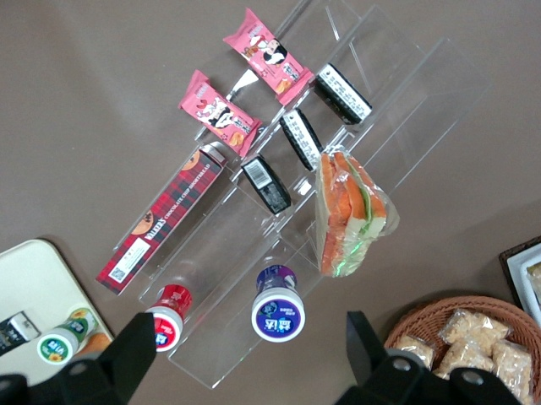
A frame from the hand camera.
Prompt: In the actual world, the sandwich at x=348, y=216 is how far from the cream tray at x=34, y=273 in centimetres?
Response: 56.8

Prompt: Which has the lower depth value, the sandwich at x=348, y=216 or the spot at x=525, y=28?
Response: sandwich at x=348, y=216

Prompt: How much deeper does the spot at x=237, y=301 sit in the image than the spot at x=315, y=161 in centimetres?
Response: 15.3

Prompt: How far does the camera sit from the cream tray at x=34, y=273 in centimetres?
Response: 56.4

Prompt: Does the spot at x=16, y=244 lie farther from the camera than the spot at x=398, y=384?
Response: yes

